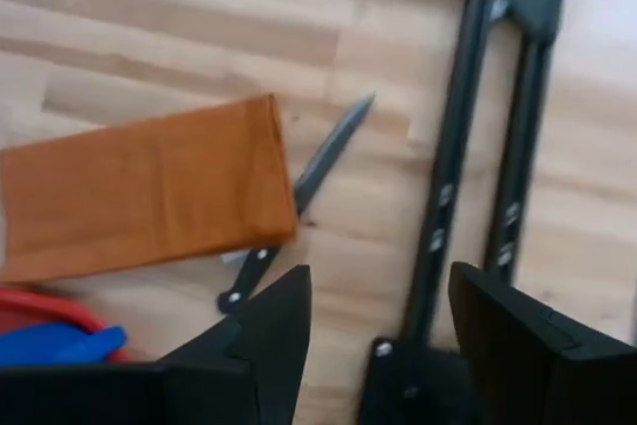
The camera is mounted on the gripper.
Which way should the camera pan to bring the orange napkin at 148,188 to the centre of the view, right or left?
Left.

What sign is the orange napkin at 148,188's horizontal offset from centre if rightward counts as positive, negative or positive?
Negative.

